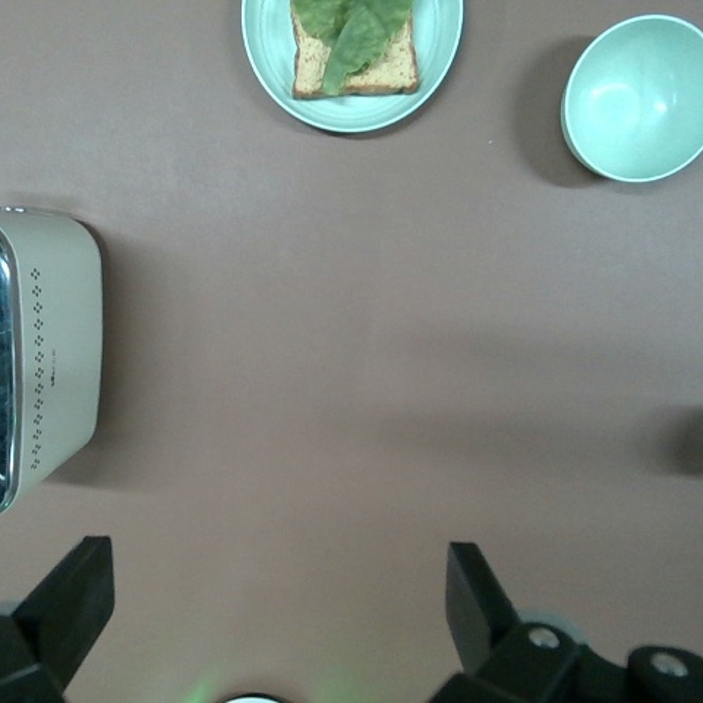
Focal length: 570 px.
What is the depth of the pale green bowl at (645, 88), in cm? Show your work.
Actual span ≈ 13.6 cm
Edge pixels: (590, 45), (697, 153)
Apparent span = √((697 - 590)² + (153 - 45)²) = 152 px
Depth = focal length · actual span / apparent span = 570 · 13.6 / 152 = 51.0 cm
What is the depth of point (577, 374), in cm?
58.9
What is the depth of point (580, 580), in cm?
63.5
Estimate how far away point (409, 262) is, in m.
0.573
